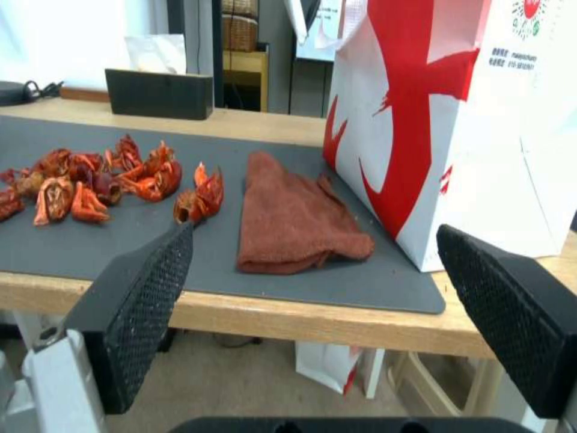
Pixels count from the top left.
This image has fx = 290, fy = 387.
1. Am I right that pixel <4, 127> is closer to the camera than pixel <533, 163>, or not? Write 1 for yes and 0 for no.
0
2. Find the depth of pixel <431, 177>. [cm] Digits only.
27.6
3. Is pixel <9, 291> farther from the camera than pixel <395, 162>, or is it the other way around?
pixel <395, 162>
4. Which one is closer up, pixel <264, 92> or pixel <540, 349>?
pixel <540, 349>
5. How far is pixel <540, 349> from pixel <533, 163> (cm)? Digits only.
25.6
